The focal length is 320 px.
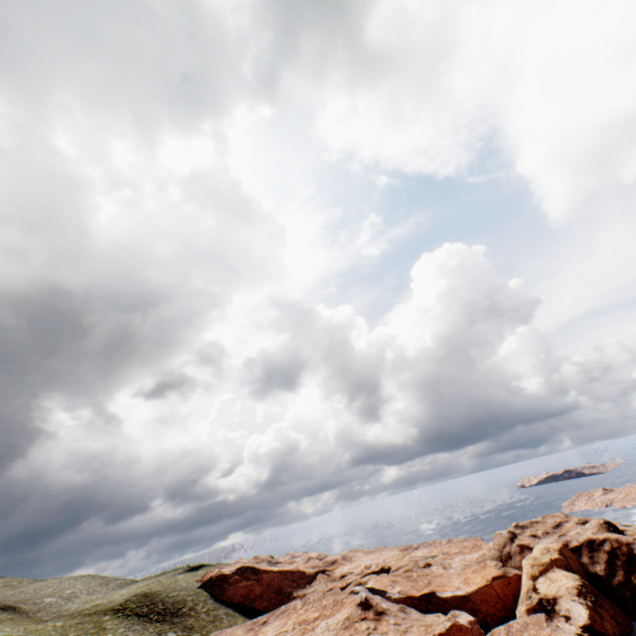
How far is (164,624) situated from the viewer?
5656cm

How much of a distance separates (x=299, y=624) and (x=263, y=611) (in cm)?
1878

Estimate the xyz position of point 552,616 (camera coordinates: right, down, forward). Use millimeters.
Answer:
(33439, 42669, 45438)

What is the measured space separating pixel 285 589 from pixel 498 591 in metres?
43.6

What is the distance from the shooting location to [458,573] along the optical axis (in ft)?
199

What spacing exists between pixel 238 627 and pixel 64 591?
5354cm

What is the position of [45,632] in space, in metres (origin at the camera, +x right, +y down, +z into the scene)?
(-46.11, 53.16, 53.75)

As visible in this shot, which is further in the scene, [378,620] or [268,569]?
[268,569]

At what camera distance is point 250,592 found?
6850 centimetres

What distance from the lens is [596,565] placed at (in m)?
54.6

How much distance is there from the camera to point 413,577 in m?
63.1

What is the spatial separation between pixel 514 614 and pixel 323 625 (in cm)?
3092

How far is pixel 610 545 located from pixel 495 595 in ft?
71.8

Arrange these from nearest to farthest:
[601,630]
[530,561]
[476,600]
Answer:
[601,630] → [476,600] → [530,561]

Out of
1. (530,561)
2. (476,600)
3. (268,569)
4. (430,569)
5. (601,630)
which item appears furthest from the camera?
(268,569)

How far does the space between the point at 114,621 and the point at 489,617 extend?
6504cm

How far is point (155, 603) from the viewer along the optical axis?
61750mm

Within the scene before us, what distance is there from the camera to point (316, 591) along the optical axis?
69.2 m

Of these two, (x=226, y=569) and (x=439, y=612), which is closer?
(x=439, y=612)

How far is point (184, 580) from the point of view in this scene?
76.4 meters

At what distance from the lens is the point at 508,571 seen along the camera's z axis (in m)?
55.1

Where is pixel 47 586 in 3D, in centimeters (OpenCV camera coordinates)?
(-6642, 6593, 7800)
